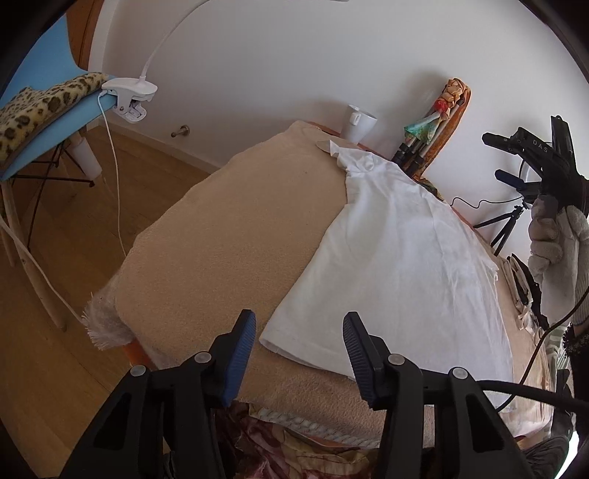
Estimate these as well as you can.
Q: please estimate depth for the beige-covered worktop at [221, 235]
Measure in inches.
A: 8.0 in
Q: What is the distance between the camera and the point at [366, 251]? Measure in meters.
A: 0.249 m
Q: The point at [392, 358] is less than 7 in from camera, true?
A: yes
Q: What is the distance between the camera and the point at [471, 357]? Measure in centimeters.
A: 20.6 cm
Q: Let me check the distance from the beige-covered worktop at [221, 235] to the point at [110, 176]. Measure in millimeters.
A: 835 mm
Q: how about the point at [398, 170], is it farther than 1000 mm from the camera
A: no
